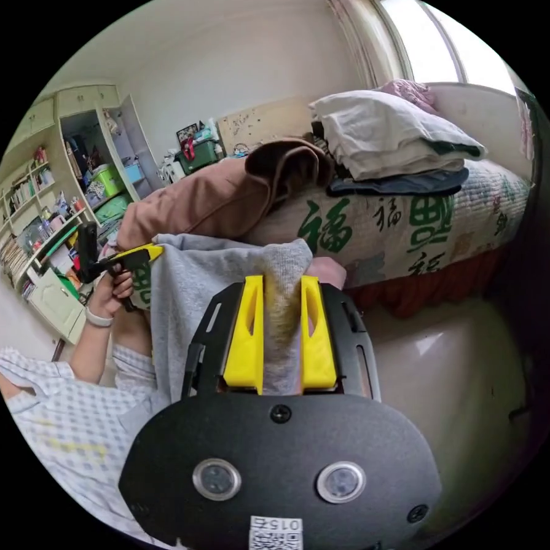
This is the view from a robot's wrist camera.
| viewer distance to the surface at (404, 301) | 49.9 centimeters. |
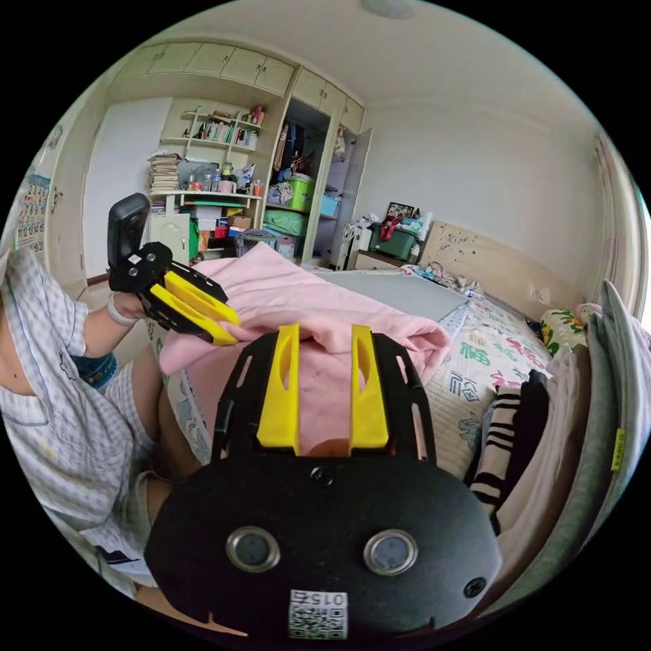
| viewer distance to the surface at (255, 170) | 181.8 centimeters. |
